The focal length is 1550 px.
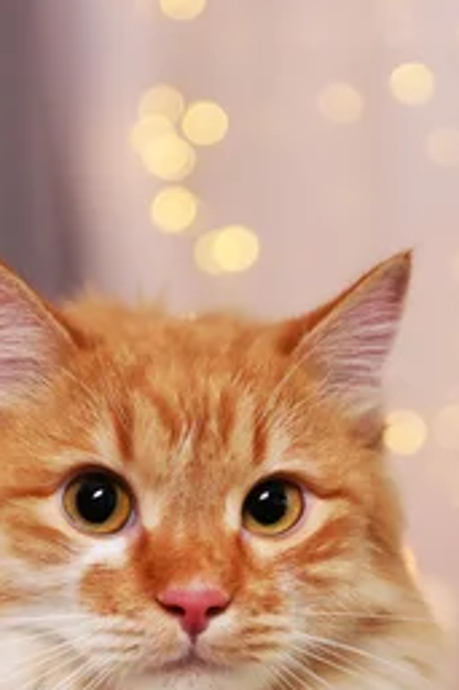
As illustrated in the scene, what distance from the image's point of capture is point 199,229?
232 cm

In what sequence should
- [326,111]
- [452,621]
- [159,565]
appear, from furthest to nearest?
[326,111], [452,621], [159,565]

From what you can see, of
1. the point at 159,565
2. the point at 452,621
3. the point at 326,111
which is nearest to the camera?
the point at 159,565

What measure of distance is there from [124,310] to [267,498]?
28 cm

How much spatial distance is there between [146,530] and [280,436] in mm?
134

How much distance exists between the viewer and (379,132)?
2.22 metres

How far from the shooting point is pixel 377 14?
2206 mm

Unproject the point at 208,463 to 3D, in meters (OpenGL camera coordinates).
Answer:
(-0.02, -0.09, -1.16)

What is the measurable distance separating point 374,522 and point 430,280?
974 mm

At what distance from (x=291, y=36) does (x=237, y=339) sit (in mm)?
1072

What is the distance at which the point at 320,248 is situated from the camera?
89.0 inches

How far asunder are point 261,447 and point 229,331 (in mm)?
152

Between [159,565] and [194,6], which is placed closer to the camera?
[159,565]

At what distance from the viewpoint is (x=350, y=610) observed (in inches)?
47.2

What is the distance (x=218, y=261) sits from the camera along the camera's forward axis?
231cm

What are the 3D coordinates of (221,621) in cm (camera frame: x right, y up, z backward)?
(-1, -20, -109)

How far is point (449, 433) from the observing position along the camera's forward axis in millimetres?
2194

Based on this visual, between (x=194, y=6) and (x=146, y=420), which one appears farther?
(x=194, y=6)

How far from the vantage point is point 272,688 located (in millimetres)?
1172

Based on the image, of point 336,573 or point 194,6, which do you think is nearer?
point 336,573

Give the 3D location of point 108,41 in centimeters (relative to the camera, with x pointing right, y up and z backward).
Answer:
(-18, 44, -233)

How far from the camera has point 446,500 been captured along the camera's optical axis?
220 centimetres

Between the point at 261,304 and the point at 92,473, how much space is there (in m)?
1.15
